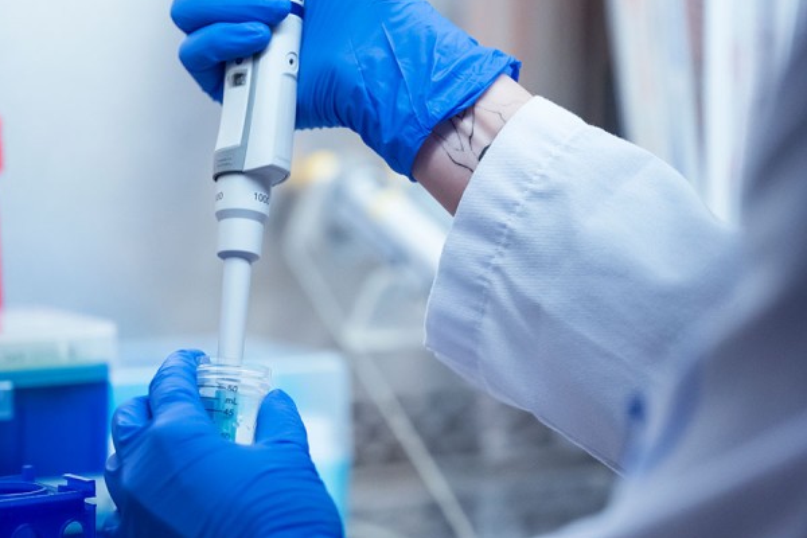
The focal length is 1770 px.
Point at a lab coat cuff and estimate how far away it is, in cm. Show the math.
Position in the image: (491, 229)
Opposite edges: (440, 358), (545, 100)
Apparent span = √((545 − 440)² + (358 − 100)²) = 279 px
True span ≈ 11.4 cm
Depth = focal length × true span / apparent span = 1770 × 11.4 / 279 = 72.3 cm
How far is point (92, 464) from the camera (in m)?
0.766
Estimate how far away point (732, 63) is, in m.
0.859
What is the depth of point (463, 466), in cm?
101.4
